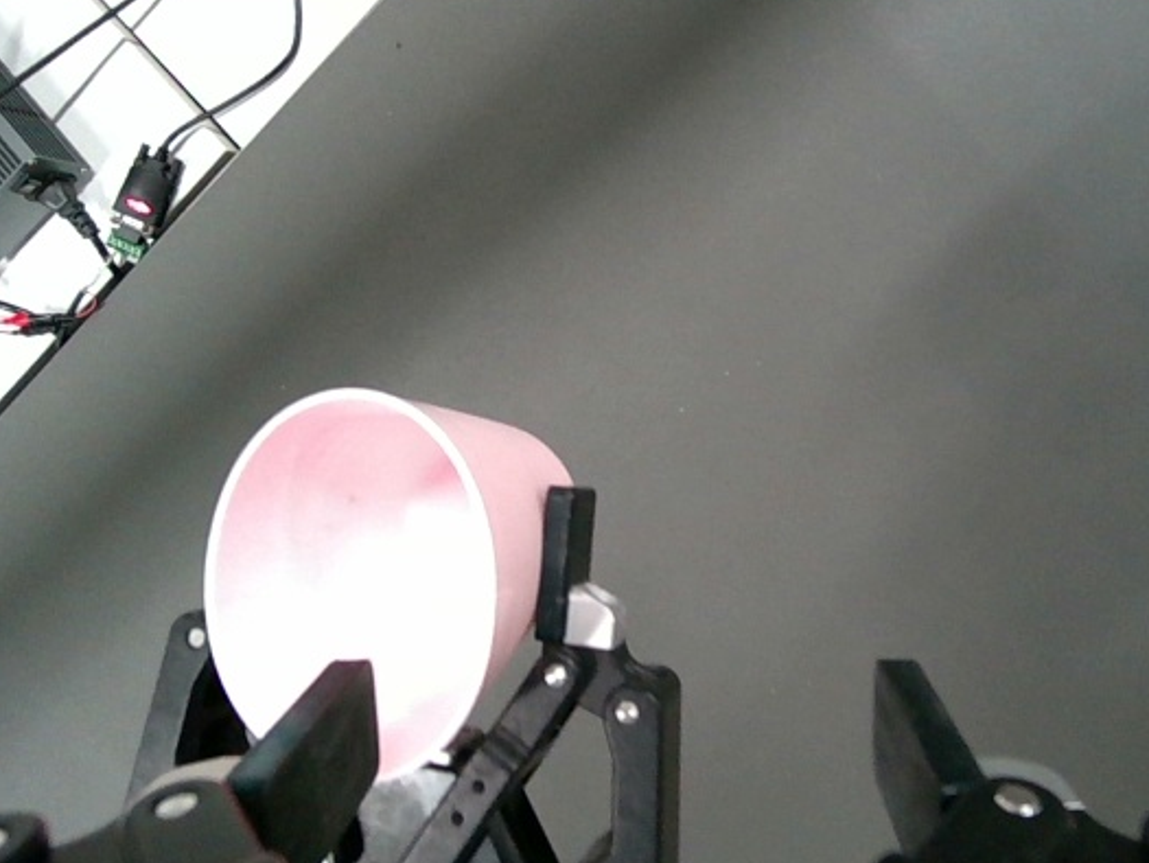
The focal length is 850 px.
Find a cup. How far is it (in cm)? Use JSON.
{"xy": [364, 564], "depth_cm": 22.8}
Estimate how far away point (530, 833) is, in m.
0.207
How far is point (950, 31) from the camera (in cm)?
57.4
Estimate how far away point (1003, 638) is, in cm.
60.8
